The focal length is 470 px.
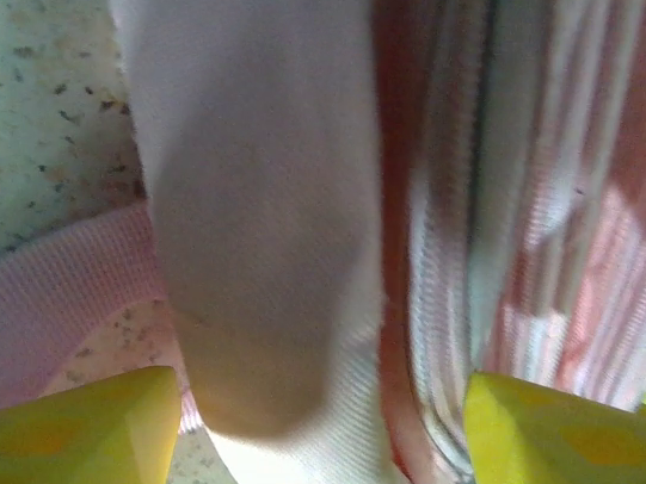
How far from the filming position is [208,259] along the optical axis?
81 mm

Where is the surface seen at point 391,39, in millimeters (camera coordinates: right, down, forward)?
(13, -38, 85)

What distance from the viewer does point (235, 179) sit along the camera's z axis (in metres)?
0.077

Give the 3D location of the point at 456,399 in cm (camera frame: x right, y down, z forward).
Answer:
(3.1, 3.7, 11.1)

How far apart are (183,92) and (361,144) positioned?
3.0 centimetres

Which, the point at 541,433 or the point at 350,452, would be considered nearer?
the point at 541,433

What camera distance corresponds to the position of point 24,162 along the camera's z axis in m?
0.083

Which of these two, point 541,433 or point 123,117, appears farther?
point 123,117

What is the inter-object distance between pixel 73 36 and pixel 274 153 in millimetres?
45

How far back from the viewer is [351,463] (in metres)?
0.092

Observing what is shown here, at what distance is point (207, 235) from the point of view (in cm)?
8.0

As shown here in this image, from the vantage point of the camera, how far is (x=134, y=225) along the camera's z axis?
99 mm

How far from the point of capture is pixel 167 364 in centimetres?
12.3

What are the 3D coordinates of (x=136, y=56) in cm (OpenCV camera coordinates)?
(-3.1, -3.0, 7.4)

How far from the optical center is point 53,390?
0.100 metres

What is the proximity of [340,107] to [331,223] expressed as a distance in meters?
0.019

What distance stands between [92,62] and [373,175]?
5.9cm

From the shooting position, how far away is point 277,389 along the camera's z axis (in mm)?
87

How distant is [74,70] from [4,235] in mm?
33
